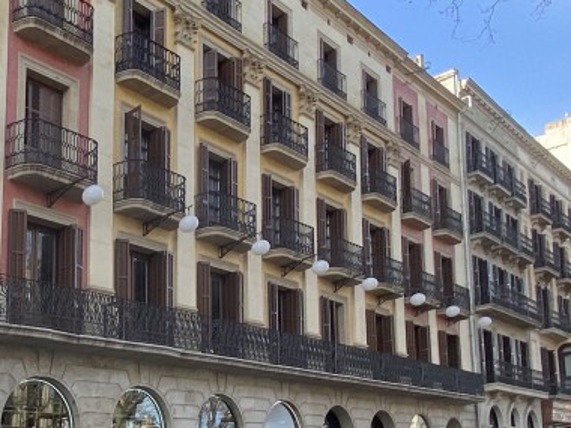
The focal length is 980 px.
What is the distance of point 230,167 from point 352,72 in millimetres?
9277

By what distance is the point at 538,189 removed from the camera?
51.1 meters

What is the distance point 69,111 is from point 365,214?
14148 mm

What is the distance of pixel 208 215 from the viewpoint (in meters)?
24.6

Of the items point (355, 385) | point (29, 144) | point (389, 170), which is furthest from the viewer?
point (389, 170)

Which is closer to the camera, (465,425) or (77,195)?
(77,195)

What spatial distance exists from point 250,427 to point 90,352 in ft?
20.2

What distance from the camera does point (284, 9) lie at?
99.4 ft

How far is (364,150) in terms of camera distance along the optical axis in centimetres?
3379

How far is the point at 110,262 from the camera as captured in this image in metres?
21.6

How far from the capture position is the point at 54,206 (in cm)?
2072

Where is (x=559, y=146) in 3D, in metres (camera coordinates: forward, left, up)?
(58.25, -15.75, 3.94)

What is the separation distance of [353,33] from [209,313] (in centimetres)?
1432

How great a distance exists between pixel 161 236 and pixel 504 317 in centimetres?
2396

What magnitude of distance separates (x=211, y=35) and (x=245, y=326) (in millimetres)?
7921

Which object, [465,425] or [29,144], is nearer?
[29,144]

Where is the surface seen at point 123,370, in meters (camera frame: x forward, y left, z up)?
(21.32, 3.55, -3.43)

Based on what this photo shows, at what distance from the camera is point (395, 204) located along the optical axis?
3466cm

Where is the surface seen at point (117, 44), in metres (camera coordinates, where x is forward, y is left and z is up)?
(22.92, 3.99, 4.05)

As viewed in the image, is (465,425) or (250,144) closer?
(250,144)

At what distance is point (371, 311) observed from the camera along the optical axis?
32839 millimetres

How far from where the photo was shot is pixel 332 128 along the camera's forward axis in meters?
32.4

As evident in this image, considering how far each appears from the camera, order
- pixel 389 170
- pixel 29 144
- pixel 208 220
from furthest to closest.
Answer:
pixel 389 170, pixel 208 220, pixel 29 144
